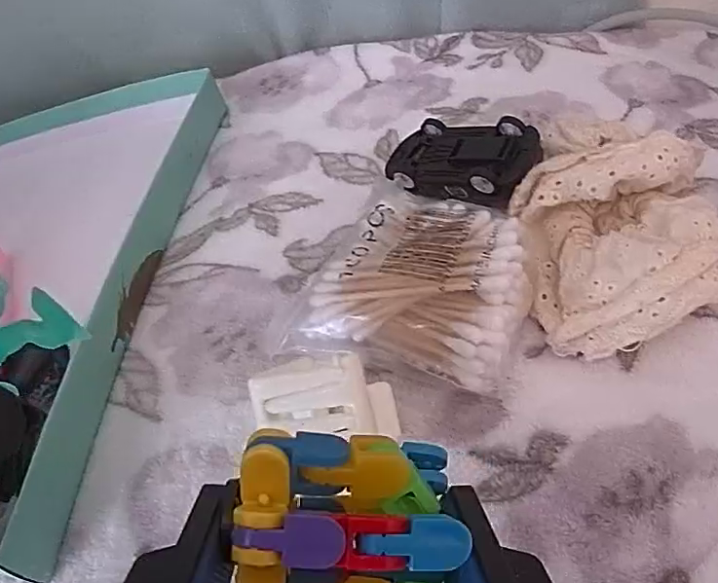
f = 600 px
- the surface at (344, 27) to the surface at (574, 152) straight line: 19.8 centimetres
- the surface at (313, 489) to the surface at (558, 266) straight line: 13.7 centimetres
- the surface at (608, 191) to the surface at (386, 120) straight line: 14.9 centimetres
- the surface at (608, 191) z distance from camera: 19.6 centimetres
